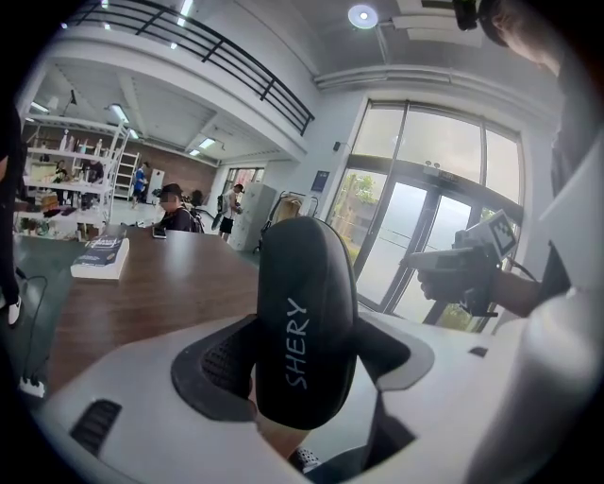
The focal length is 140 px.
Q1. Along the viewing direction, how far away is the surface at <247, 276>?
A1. Approximately 672 millimeters

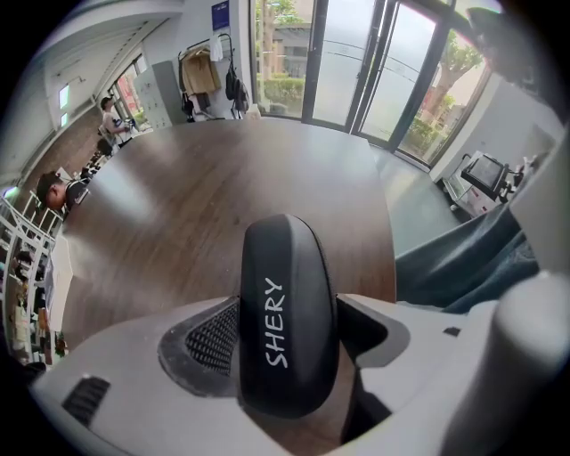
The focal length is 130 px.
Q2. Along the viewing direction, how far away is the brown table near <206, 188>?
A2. Approximately 195 millimeters

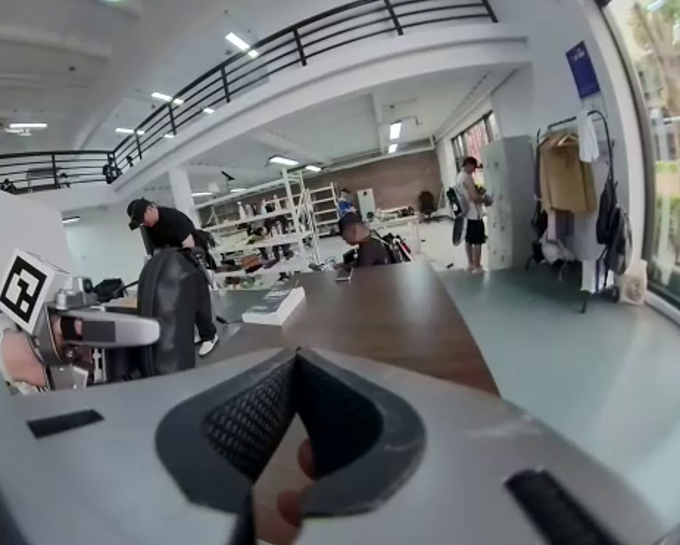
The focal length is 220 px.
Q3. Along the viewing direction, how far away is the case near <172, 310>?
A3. Approximately 179 millimeters

